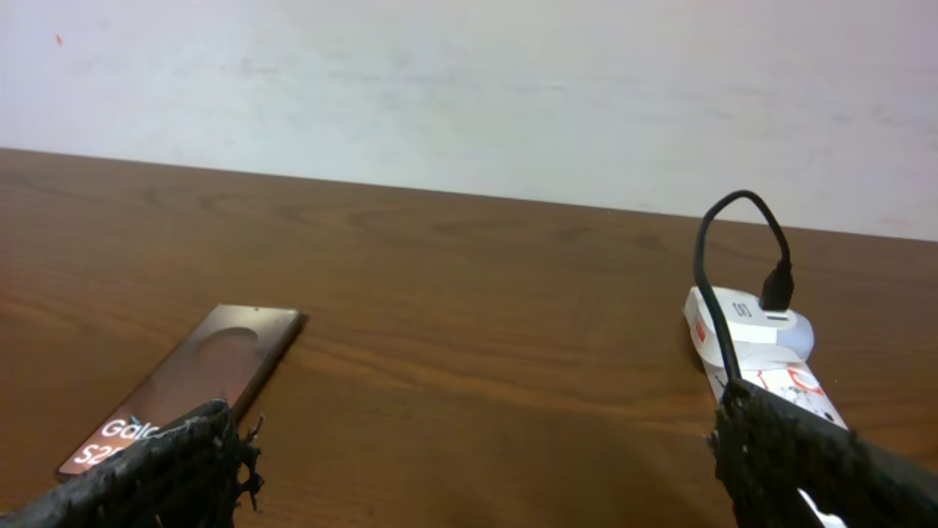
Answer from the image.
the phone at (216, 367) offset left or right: Left: 17.2 centimetres
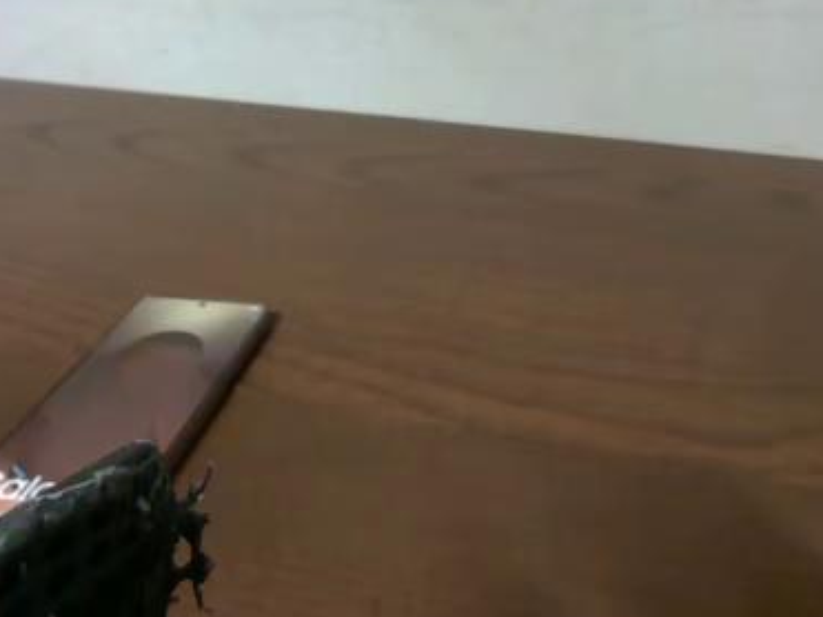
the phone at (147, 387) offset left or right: Left: 16.9 centimetres
